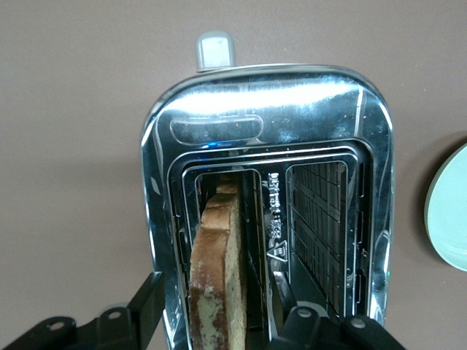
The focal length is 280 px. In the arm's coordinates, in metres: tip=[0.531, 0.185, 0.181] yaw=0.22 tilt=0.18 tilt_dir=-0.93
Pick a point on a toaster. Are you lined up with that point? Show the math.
Toaster: at (302, 131)
Where the gripper would land: (218, 285)
Offset right in the image ≈ 0.050 m
Offset up in the image ≈ 0.086 m
Image right, in the arm's axes = (cos(yaw), sin(yaw)) = (cos(0.22), sin(0.22)) = (0.976, 0.218)
Image up, in the arm's axes = (-sin(yaw), cos(yaw)) = (-0.218, 0.976)
Move = offset right * image right + offset up * image up = 0.050 * (0.976, 0.218) + 0.086 * (-0.218, 0.976) = (0.030, 0.095) m
Target = tip + move = (0.531, 0.185) + (0.030, 0.095) = (0.561, 0.280) m
Length of the move = sqrt(0.030^2 + 0.095^2) = 0.100 m
Lined up (within 0.02 m)? 0.100 >= 0.02, so no
